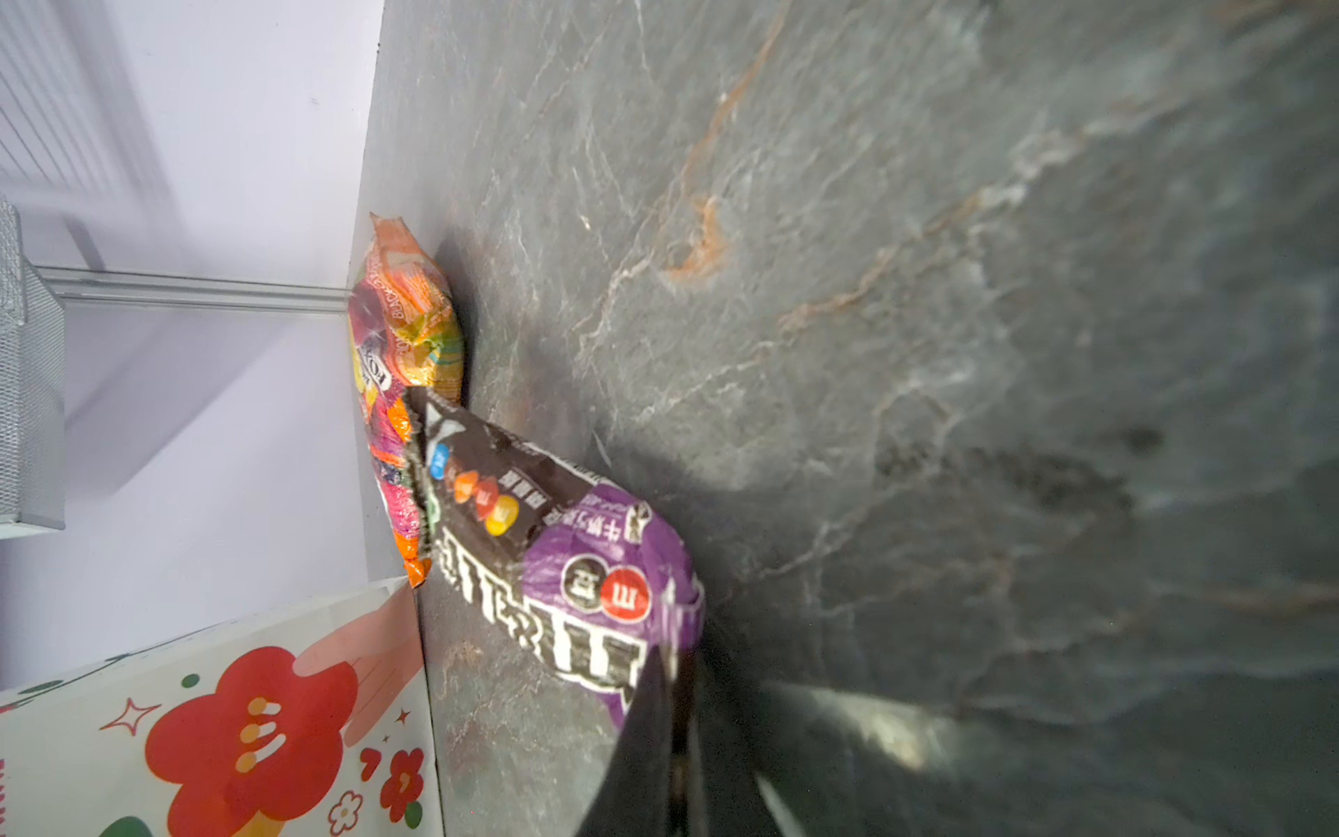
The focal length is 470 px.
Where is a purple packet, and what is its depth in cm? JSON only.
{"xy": [574, 568], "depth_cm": 9.6}
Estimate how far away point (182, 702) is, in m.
0.25
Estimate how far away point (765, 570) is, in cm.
8.4
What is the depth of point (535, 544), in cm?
10.2
